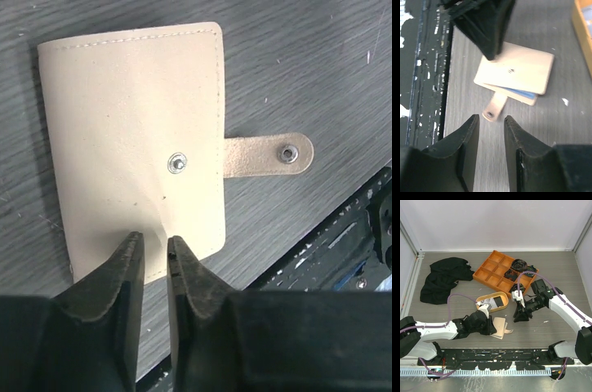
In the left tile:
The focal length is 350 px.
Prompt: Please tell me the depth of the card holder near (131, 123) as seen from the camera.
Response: 132 millimetres

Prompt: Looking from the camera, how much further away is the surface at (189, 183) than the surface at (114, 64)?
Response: 32 millimetres

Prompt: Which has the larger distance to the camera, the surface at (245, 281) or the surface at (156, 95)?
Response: The surface at (245, 281)

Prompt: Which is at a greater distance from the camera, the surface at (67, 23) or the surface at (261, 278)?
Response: The surface at (261, 278)

